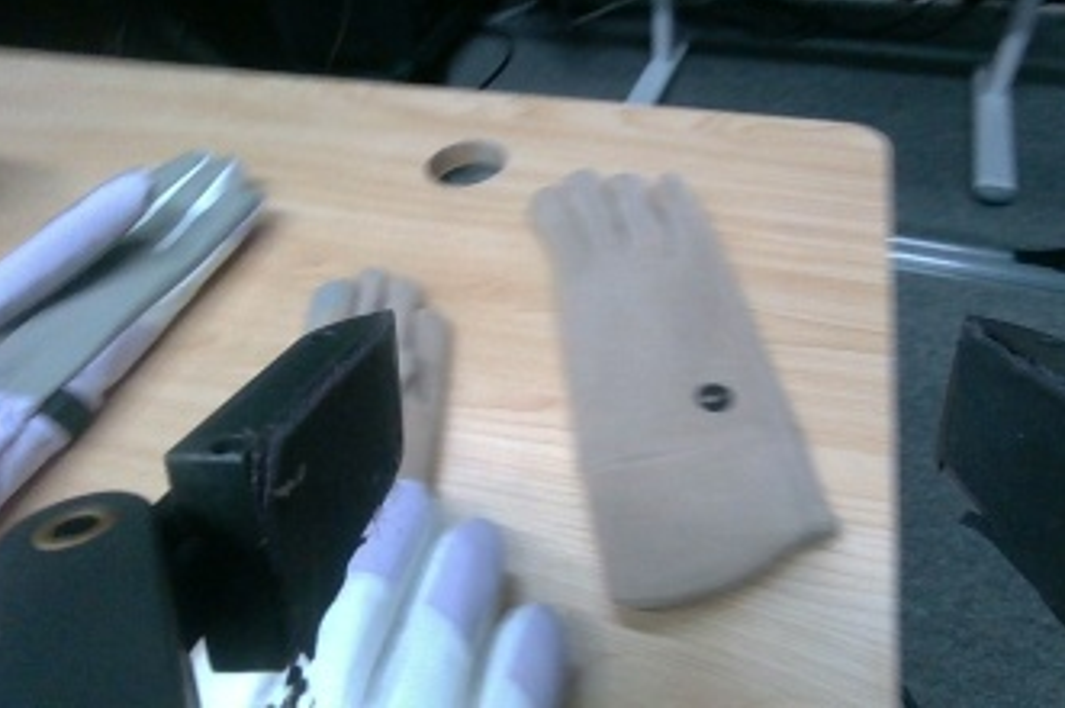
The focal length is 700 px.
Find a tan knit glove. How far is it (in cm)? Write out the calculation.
Position in the image: (667, 378)
Edges: (571, 407), (760, 344)
Size in the image = √((760 − 571)² + (407 − 344)²) = 199 px
Actual size ≈ 8.6 cm
Distance from the camera = focal length × actual size / size in the image = 700 × 8.6 / 199 = 30.3 cm
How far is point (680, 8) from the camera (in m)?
2.018
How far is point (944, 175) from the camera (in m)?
1.434
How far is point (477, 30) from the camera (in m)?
1.953
